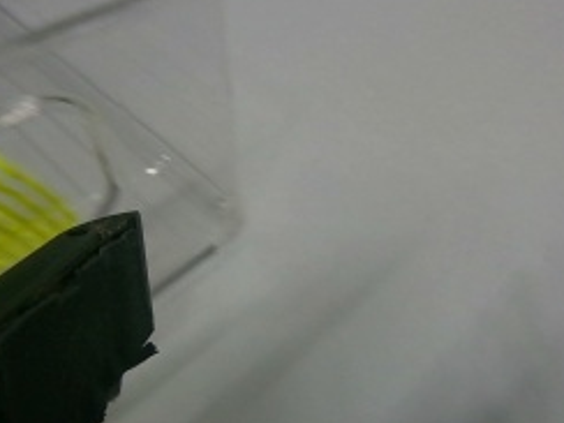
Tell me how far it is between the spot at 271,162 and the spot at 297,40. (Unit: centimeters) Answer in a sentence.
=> The actual distance between the spot at 271,162 and the spot at 297,40 is close to 7.3 cm.
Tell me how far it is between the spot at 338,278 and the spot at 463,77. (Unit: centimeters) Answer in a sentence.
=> The actual distance between the spot at 338,278 and the spot at 463,77 is close to 11.2 cm.
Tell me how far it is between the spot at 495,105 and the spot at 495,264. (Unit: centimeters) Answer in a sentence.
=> The actual distance between the spot at 495,105 and the spot at 495,264 is close to 7.7 cm.
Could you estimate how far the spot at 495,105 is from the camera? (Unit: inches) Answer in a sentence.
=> From the lens, the spot at 495,105 is about 7.5 in away.
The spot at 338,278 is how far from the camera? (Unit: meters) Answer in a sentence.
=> From where the picture was taken, the spot at 338,278 is about 0.143 m away.
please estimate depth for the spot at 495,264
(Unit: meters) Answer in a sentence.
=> From where the picture was taken, the spot at 495,264 is about 0.145 m away.
